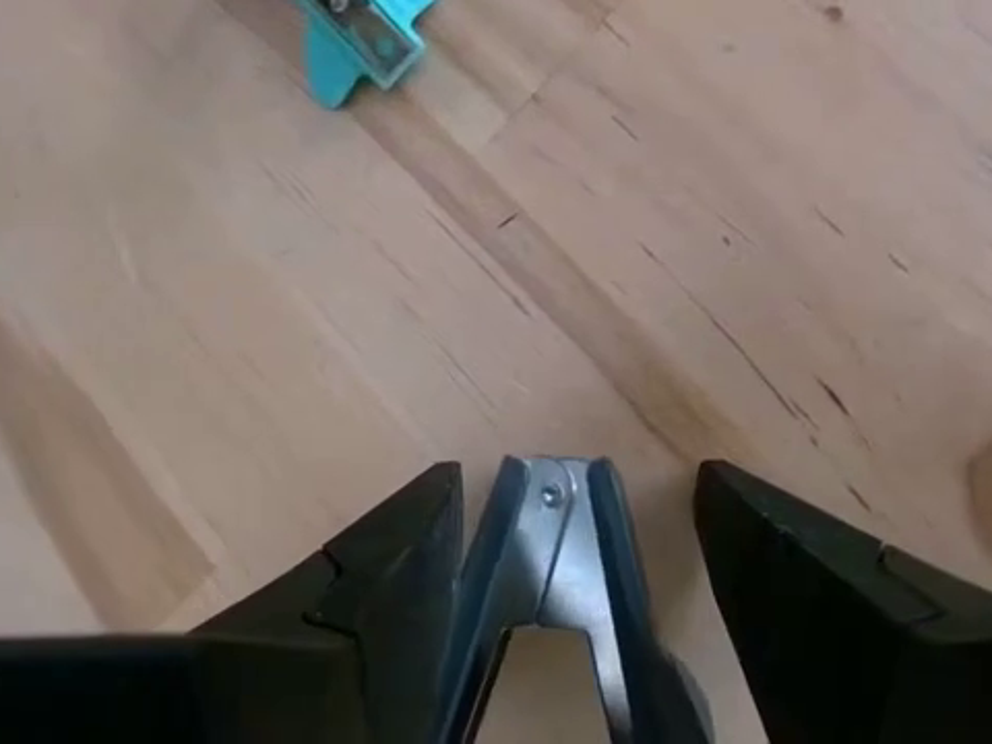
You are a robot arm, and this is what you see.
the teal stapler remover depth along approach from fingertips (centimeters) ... 3.8
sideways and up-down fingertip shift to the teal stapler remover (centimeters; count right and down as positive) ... (-4.1, -7.0)
